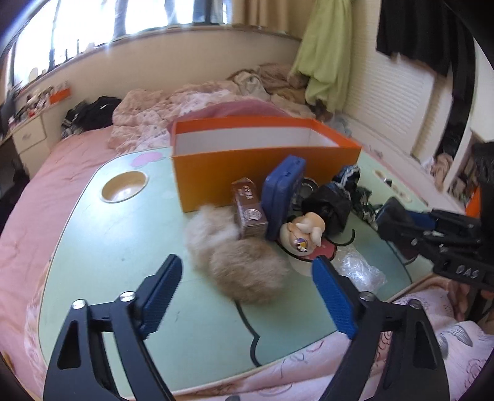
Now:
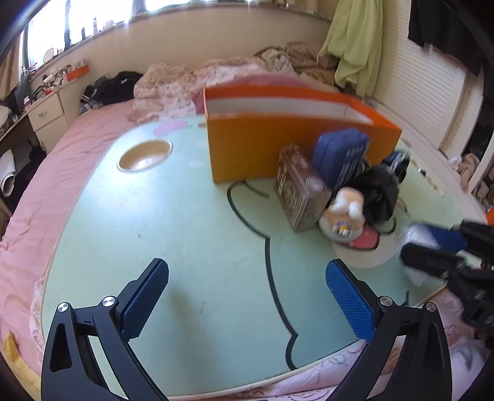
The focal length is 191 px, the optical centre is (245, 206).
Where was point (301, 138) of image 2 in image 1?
[257, 168]
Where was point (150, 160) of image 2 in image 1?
[129, 191]
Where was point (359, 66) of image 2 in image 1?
[329, 83]
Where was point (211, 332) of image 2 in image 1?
[186, 336]
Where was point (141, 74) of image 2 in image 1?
[120, 100]
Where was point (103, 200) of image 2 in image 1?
[89, 228]
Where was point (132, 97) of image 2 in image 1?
[111, 124]
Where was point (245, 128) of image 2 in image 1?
[206, 164]
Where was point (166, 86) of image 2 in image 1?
[143, 113]
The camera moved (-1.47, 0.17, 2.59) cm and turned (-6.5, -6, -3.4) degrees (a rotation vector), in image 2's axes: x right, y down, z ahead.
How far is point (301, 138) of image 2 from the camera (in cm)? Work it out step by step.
In image 1: (257, 168)
Lens distortion: too large to triangulate
Depth: about 15.4 cm
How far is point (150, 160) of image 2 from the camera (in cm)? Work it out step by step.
In image 1: (129, 191)
Lens distortion: too large to triangulate
Depth: about 21.4 cm
